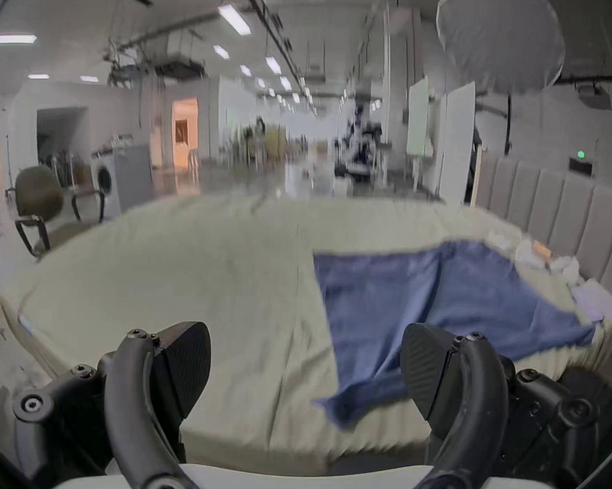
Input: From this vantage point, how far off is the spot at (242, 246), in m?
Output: 0.724 m
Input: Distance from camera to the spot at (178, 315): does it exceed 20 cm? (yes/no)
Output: yes
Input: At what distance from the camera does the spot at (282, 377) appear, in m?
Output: 0.315 m
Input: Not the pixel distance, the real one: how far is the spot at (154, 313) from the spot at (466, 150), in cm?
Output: 340.0 cm
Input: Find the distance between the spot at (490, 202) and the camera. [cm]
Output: 100.6 cm
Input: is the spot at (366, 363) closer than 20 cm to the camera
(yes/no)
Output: no
